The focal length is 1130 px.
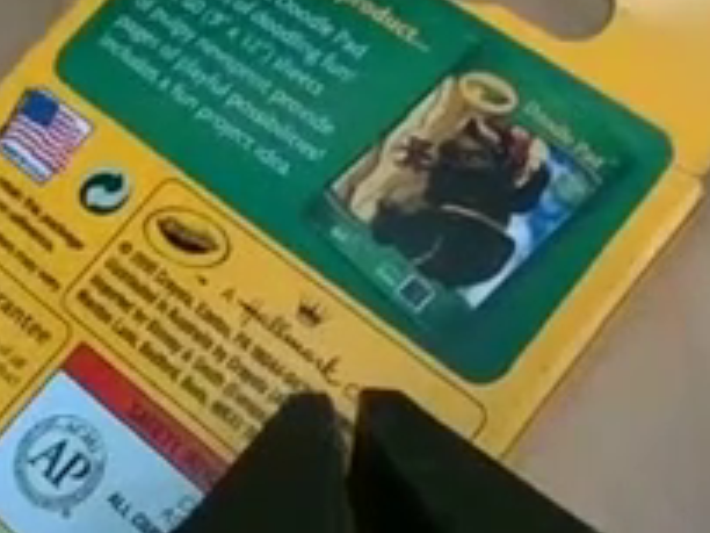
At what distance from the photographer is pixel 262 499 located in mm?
82

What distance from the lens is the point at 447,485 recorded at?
86 mm

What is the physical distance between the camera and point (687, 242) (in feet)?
0.366

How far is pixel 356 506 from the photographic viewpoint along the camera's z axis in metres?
0.100

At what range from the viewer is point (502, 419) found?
103 millimetres

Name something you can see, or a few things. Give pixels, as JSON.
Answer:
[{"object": "yellow-and-green box", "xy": [234, 308]}]

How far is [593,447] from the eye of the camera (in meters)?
0.105

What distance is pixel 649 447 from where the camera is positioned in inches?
4.12

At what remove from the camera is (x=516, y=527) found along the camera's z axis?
0.079m
